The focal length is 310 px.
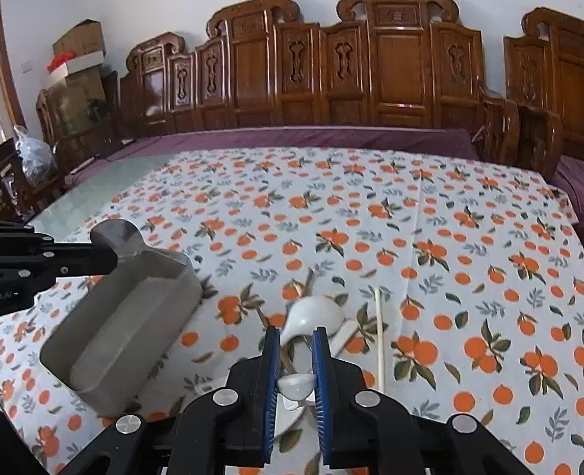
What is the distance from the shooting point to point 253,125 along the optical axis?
1.499m

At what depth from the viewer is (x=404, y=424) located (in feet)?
0.213

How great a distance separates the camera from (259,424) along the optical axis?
0.230 feet

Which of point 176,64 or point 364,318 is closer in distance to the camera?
point 364,318

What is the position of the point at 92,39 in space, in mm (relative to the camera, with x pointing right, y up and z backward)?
(-1429, 1465, -1587)

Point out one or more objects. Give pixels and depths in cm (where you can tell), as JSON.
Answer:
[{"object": "white ladle", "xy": [315, 317], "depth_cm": 30.7}, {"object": "carved wooden bench", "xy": [374, 69], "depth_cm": 117.5}, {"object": "tray", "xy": [129, 324]}, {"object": "round table", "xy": [400, 202], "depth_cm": 50.3}, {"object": "metal spoon", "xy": [117, 238], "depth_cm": 18.3}, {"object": "white fork", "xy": [295, 388], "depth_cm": 10.4}]

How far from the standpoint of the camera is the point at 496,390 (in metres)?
0.218

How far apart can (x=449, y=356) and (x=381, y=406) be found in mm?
238

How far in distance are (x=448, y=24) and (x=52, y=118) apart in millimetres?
2295

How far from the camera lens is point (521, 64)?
0.888 meters

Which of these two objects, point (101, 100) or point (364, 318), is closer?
point (364, 318)

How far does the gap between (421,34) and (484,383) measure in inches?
52.03

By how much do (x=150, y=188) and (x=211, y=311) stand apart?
49.2 cm

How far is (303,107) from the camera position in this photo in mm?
1361

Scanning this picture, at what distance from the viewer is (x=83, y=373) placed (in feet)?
0.947

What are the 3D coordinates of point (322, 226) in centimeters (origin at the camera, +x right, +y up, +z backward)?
(4.5, 1.7, -47.2)

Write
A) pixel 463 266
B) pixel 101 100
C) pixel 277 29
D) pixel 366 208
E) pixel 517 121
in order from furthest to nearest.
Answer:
pixel 101 100 → pixel 277 29 → pixel 517 121 → pixel 366 208 → pixel 463 266

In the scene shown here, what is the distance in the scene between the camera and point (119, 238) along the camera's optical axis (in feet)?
0.604
